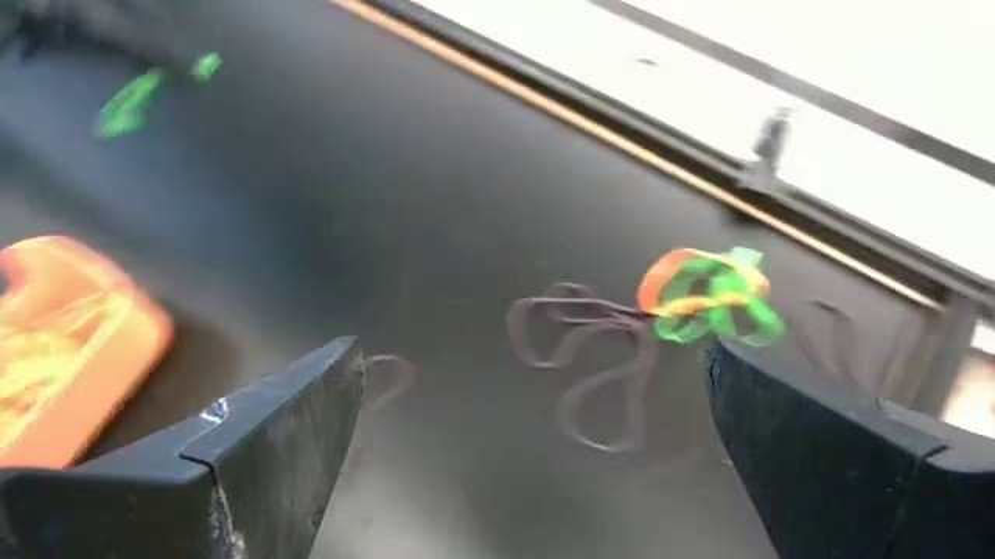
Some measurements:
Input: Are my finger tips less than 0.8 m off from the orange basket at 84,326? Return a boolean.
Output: True
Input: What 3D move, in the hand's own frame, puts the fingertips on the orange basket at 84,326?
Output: Left: 0.290 m, down: 0.095 m, forward: 0.210 m
